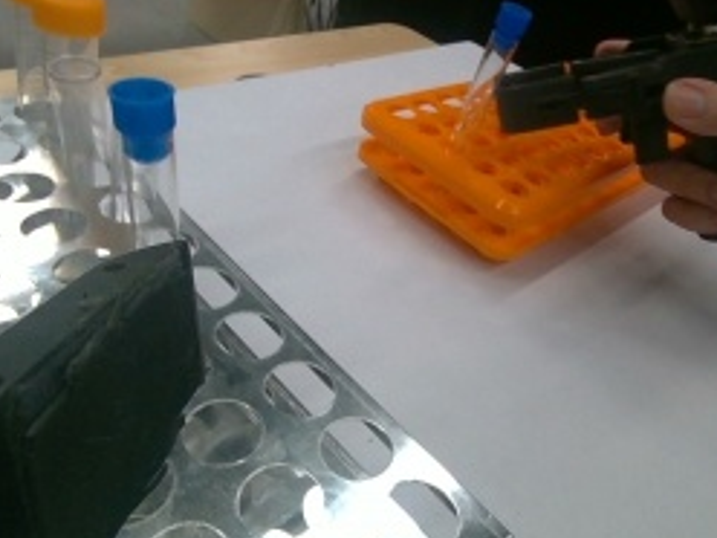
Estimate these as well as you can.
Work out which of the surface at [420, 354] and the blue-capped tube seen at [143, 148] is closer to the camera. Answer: The blue-capped tube seen at [143, 148]
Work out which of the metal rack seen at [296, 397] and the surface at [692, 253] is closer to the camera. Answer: The metal rack seen at [296, 397]
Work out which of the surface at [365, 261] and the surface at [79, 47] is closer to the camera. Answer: The surface at [79, 47]
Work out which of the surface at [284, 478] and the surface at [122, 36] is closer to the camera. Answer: The surface at [284, 478]
